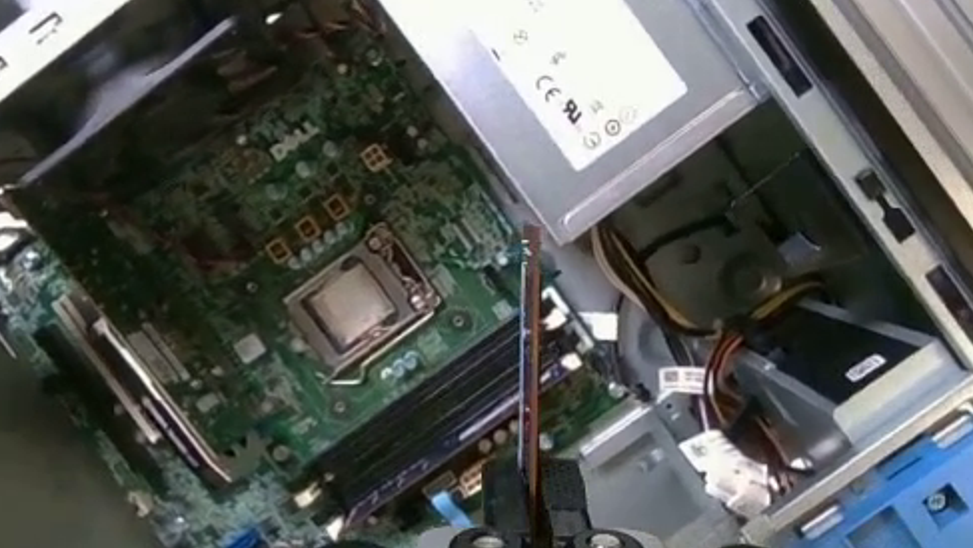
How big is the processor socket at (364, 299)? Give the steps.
Actual size ≈ 6.7 cm
Opposite edges: (307, 340), (416, 262)
Size in the image = √((416 - 307)² + (340 - 262)²) = 134 px
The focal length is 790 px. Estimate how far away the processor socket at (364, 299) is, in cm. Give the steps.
Depth = focal length · actual size / size in the image = 790 · 6.7 / 134 = 39.5 cm
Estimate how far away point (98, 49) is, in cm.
25.1
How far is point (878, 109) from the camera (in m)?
0.228
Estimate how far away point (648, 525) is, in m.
0.411
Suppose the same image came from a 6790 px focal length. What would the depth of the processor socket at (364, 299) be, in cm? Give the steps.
Depth = focal length · actual size / size in the image = 6790 · 6.7 / 134 = 339.5 cm
